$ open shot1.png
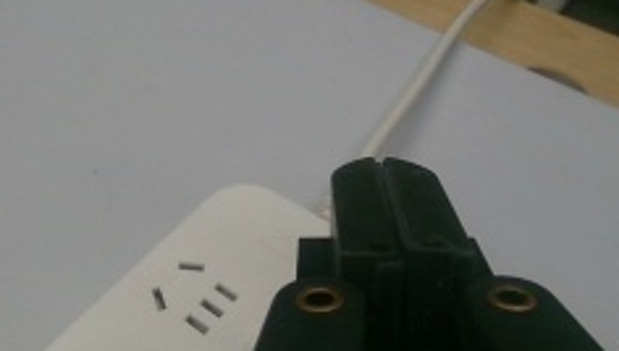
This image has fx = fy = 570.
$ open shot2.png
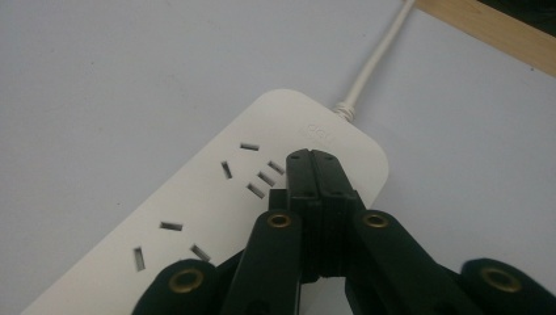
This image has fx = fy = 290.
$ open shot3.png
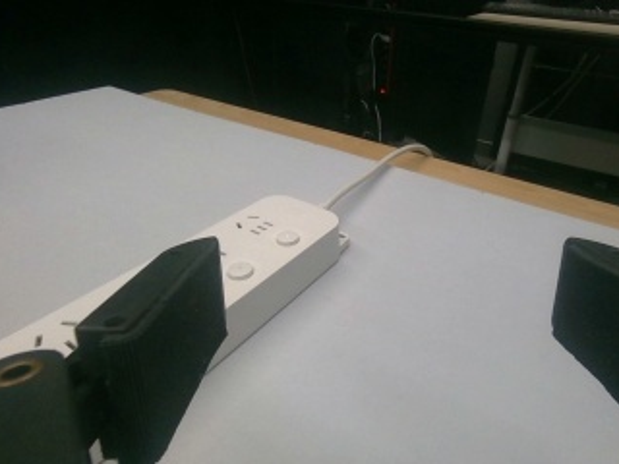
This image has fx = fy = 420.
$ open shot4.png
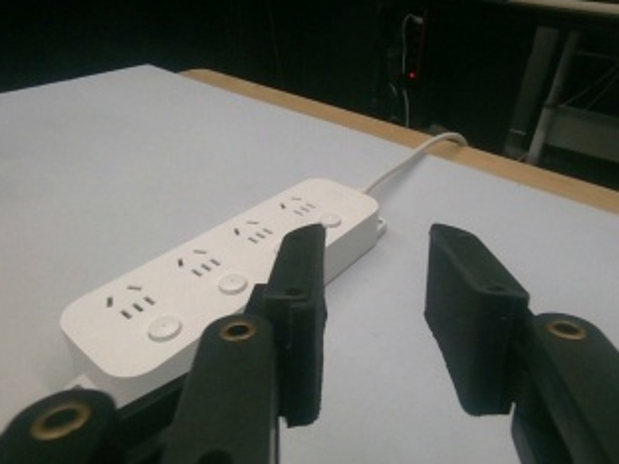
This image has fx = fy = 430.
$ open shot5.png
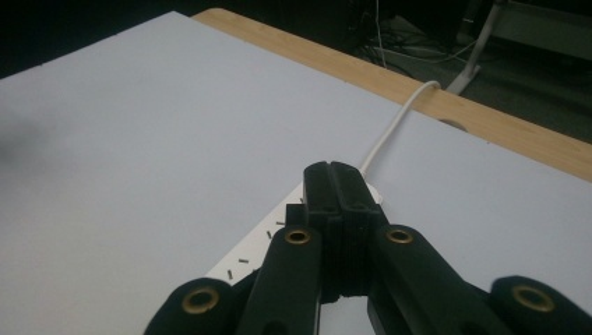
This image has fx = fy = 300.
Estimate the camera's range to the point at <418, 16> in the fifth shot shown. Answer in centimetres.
~168.7 centimetres
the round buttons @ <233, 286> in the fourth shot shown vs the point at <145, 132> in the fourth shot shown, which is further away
the point at <145, 132> in the fourth shot shown
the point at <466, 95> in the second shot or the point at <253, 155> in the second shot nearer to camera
the point at <253, 155> in the second shot
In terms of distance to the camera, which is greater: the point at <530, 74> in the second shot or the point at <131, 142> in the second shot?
the point at <530, 74> in the second shot
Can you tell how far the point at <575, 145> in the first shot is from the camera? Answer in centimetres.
~26.4 centimetres
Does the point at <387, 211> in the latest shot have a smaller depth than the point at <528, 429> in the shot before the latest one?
no
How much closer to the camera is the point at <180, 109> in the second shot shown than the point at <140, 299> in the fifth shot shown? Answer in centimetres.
8.0 centimetres
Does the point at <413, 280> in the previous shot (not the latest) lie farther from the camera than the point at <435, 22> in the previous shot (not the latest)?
no
